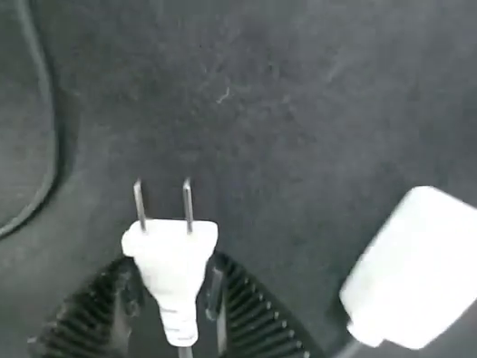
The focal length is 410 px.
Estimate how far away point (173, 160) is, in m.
0.130
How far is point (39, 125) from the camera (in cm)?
12.7
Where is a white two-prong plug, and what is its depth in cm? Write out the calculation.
Position in the image: (171, 251)
Endpoints: (122, 250), (205, 267)
Span in the image = √((205 - 122)² + (267 - 250)²) = 85 px
True span ≈ 2.6 cm
Distance from the camera = focal length · true span / span in the image = 410 · 2.6 / 85 = 12.5 cm
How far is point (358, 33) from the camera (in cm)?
11.3
